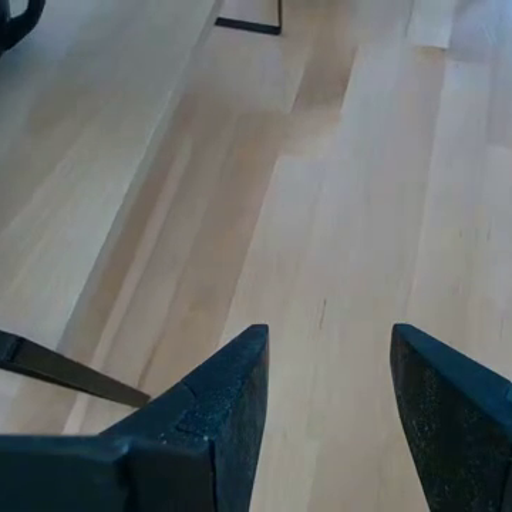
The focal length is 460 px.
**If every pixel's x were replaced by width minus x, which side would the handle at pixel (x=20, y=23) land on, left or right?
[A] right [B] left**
[A]

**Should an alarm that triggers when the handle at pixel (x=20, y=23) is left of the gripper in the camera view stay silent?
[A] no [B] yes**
[A]

